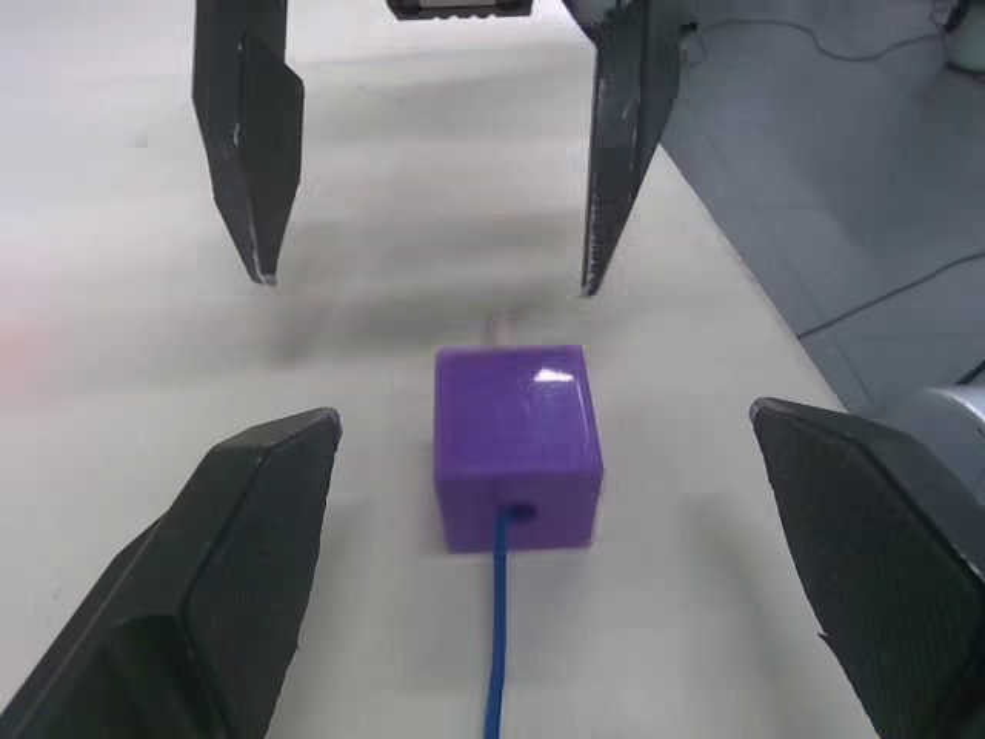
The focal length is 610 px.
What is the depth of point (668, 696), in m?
0.100
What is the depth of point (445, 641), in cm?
10.8
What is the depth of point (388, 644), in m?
0.108
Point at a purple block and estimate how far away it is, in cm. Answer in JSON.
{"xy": [514, 416], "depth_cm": 10.6}
